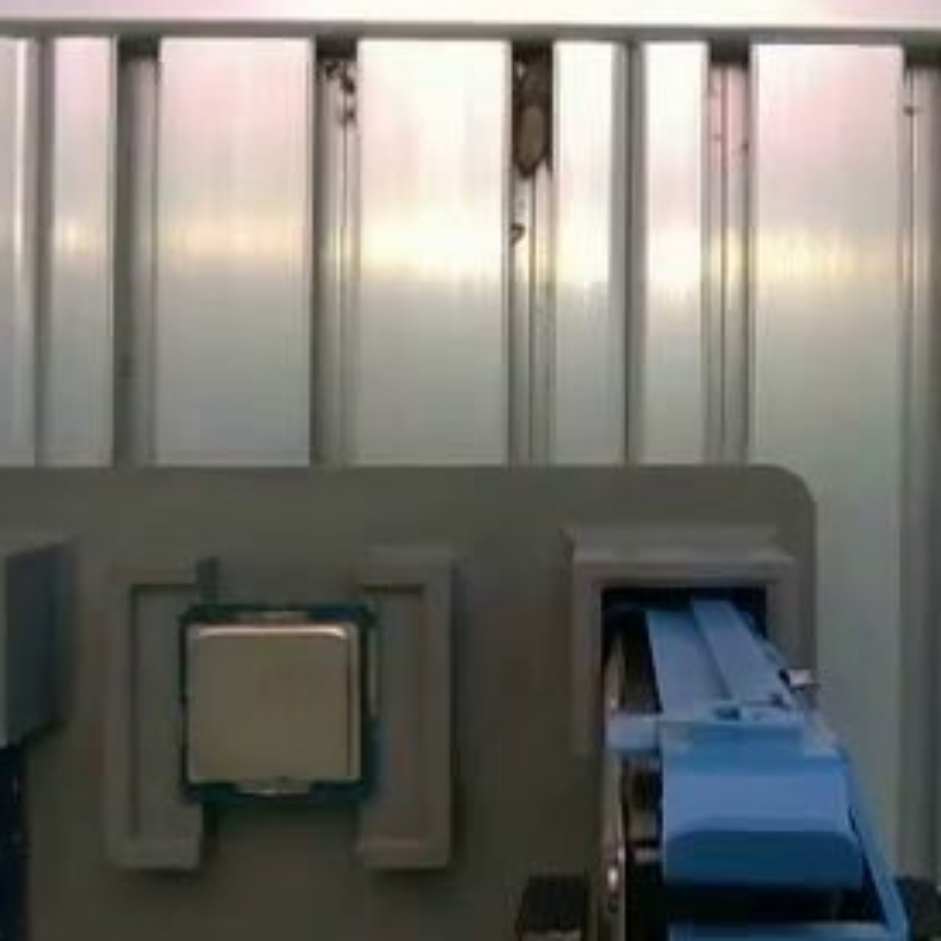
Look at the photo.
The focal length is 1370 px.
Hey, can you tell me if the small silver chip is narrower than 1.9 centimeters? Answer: No
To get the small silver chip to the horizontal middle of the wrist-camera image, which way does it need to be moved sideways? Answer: Right
